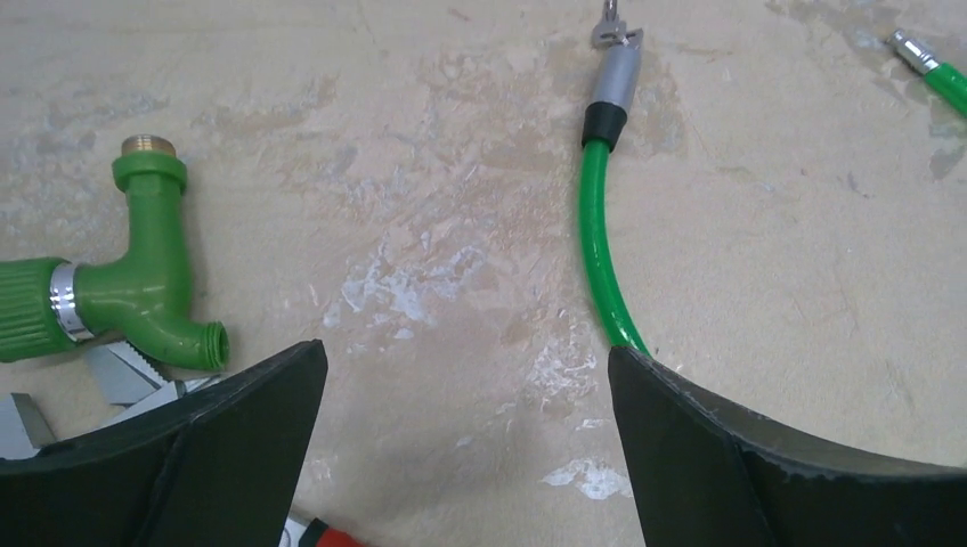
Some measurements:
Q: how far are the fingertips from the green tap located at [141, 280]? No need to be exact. 5 in
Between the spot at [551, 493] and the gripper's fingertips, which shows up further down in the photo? the spot at [551, 493]
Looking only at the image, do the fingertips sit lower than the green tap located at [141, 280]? yes
